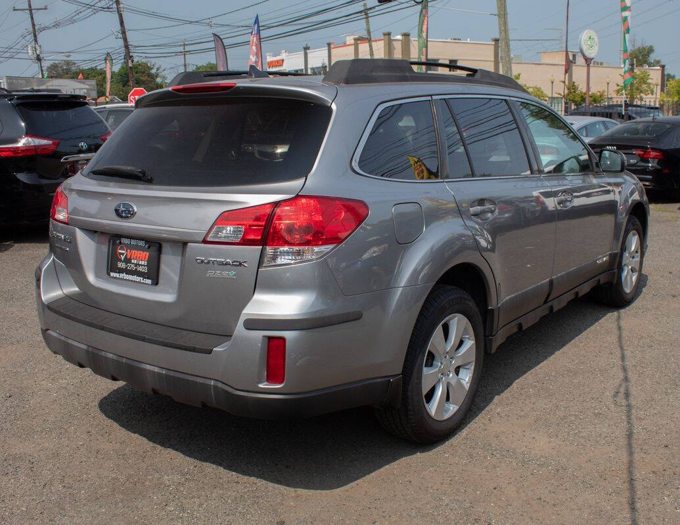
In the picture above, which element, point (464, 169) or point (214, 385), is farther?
point (464, 169)

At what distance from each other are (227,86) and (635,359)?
329 centimetres

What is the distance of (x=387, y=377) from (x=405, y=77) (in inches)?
64.0

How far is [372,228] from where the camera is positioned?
10.1 feet

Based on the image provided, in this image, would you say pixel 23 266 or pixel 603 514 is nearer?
pixel 603 514

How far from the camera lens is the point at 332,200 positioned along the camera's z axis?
9.77ft

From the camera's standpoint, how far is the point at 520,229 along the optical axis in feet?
13.7

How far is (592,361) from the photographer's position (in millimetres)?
4855

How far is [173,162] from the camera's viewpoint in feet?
10.8

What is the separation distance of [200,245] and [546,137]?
2.84m

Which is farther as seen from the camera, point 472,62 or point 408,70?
point 472,62

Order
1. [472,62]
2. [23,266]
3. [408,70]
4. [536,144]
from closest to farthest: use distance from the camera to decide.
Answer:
[408,70]
[536,144]
[23,266]
[472,62]

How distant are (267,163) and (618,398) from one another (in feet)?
8.41

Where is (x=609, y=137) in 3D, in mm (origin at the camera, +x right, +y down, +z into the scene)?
(5012, -2329, 13469)

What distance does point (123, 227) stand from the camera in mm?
3211

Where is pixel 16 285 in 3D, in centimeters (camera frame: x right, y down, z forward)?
(-311, 22, 695)

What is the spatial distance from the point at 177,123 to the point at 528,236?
2109 mm

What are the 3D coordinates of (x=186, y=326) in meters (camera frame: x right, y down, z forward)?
(-0.64, 0.27, 3.05)

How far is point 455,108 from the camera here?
4012mm

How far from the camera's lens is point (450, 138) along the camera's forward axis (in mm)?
3875

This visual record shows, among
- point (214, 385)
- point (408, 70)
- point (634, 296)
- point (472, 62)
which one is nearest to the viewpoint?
point (214, 385)

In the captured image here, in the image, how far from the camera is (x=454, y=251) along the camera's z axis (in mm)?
3506

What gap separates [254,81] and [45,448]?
6.90ft
